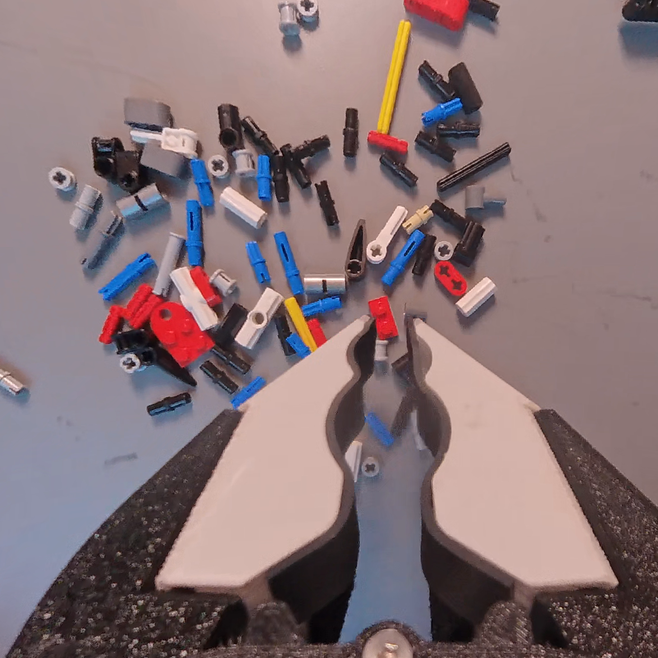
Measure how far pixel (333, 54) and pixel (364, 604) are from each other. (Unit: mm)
Best guess: 225mm.
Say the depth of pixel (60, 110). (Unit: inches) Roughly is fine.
That's 8in.
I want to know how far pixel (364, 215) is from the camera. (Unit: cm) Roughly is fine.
Somewhere near 18cm.
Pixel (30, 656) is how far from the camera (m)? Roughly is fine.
It's roughly 0.06m from the lens.
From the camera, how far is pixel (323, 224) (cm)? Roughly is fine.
About 18cm from the camera.
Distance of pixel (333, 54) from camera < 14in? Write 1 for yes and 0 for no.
1
